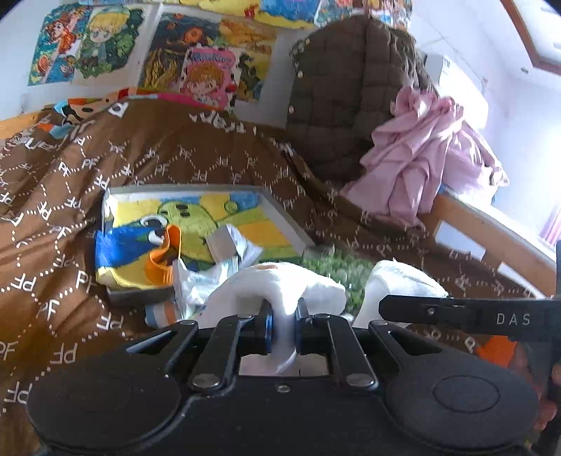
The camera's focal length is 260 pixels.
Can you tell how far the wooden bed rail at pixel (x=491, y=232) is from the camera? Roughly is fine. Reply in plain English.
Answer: It's 44 cm away.
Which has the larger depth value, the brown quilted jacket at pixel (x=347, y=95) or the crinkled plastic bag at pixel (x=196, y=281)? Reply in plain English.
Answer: The brown quilted jacket, by depth.
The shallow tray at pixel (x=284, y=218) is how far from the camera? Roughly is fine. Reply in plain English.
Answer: It's 55 cm away.
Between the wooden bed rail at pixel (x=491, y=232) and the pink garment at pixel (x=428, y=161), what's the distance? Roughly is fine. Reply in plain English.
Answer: Around 22 cm.
